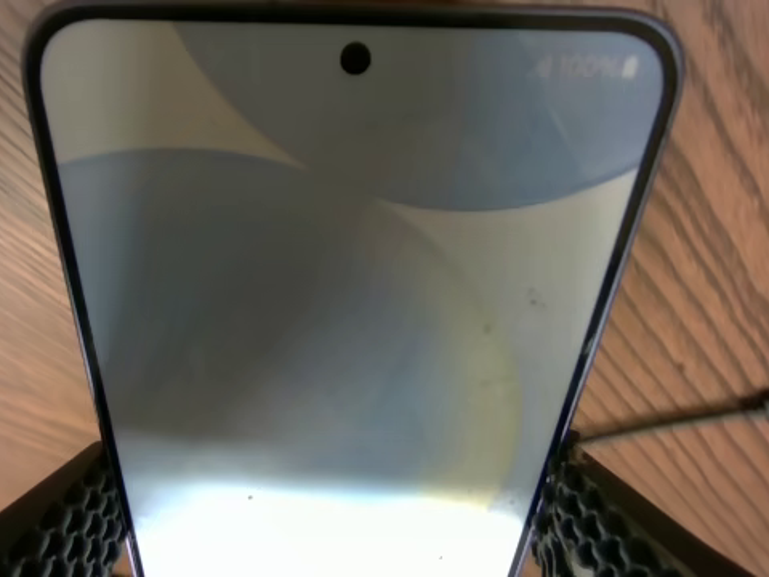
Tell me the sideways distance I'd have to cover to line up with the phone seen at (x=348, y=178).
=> right: 0.5 centimeters
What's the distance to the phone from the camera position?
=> 6.5 centimeters
